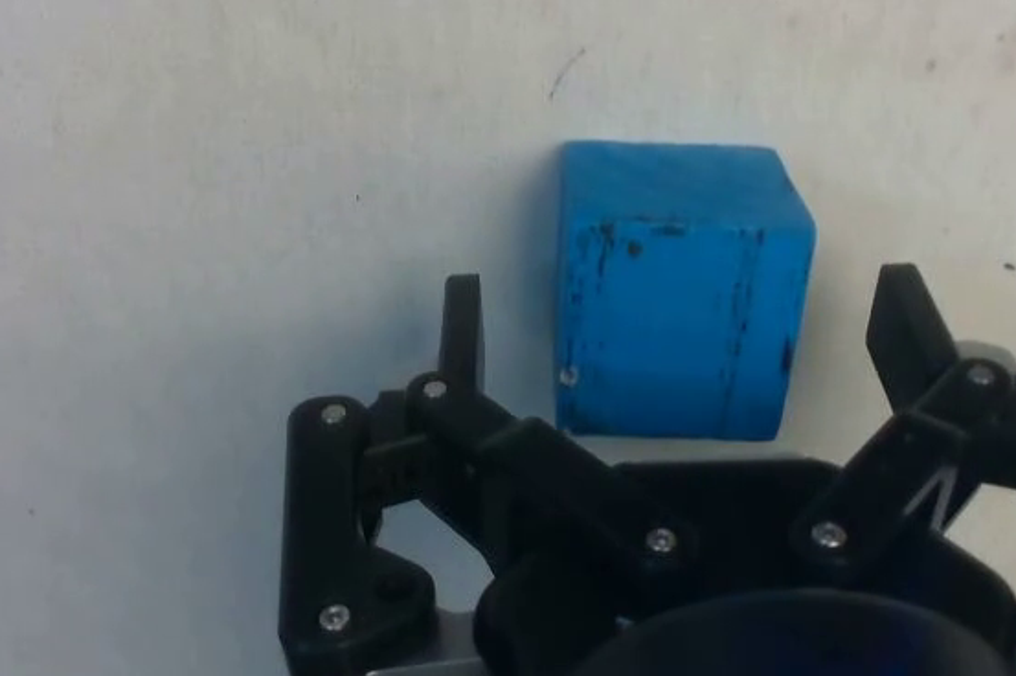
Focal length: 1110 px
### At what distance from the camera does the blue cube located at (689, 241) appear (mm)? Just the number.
218

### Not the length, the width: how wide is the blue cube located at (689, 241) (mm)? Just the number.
49

